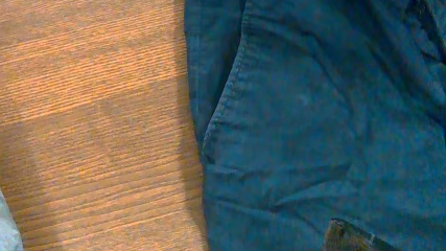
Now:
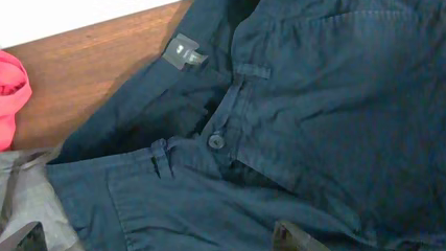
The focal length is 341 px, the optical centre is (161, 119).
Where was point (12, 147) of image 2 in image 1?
out of view
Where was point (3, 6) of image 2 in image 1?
out of view
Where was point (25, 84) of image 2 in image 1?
out of view
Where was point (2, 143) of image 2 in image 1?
out of view
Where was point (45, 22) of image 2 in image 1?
out of view
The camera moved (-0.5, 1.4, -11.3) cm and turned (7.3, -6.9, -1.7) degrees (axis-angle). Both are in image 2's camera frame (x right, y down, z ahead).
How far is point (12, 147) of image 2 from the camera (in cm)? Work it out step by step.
In image 1: out of view, so can't triangulate
Depth by eye ≈ 40.8 cm
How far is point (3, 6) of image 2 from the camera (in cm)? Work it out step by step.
In image 1: out of view, so can't triangulate
Depth by eye ≈ 37.3 cm
